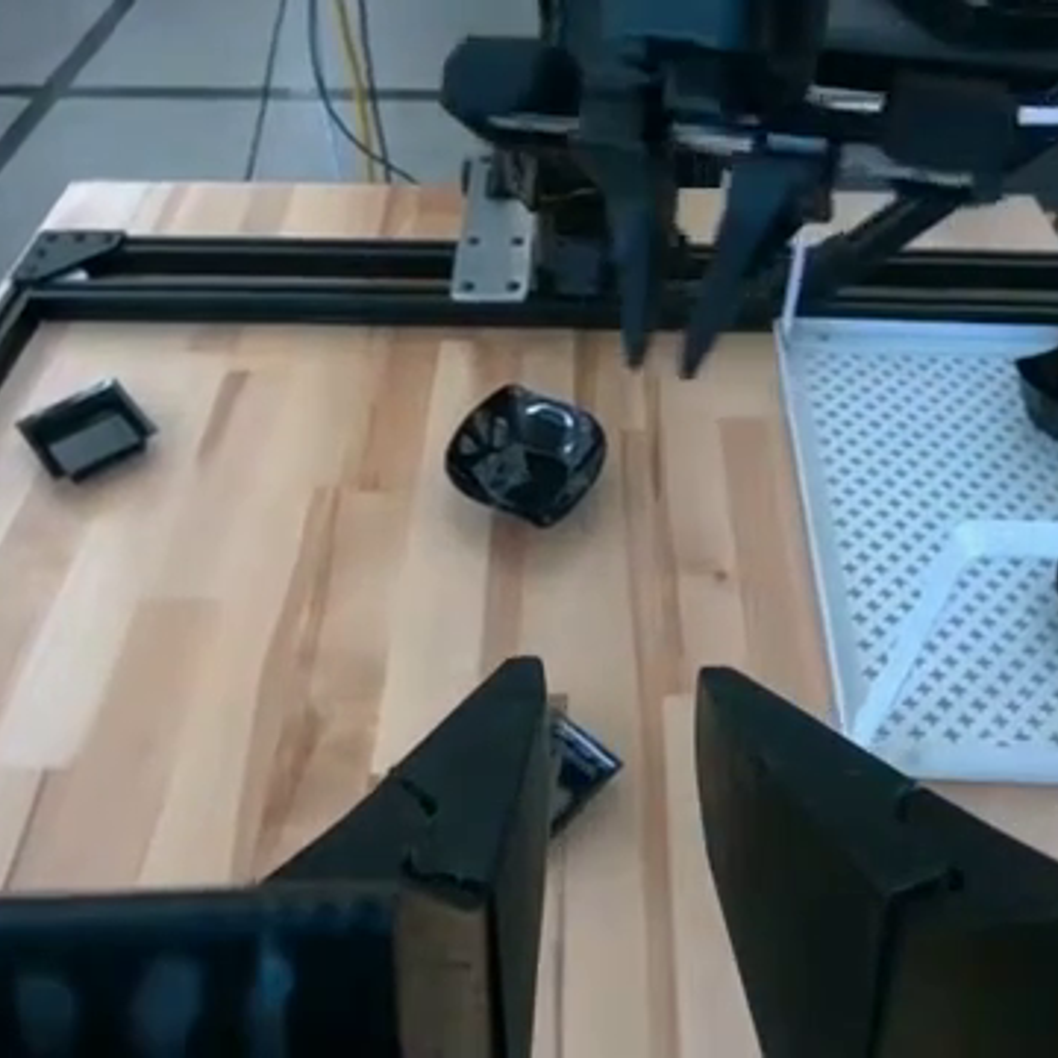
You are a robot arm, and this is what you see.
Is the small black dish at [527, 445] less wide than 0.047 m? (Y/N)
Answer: N
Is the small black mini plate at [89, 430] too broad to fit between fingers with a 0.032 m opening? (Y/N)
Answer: Y
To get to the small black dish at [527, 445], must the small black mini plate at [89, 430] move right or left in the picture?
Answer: right
